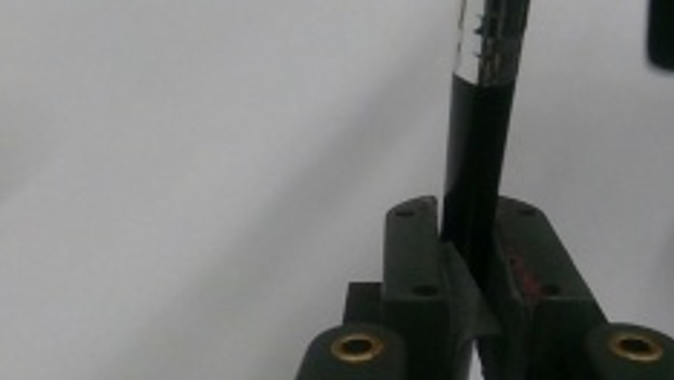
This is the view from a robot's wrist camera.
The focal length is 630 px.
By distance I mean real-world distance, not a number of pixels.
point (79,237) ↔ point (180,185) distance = 40 mm.
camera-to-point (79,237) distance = 228 mm.
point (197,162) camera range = 252 mm.
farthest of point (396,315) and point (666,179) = Point (666,179).
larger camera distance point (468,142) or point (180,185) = Point (180,185).
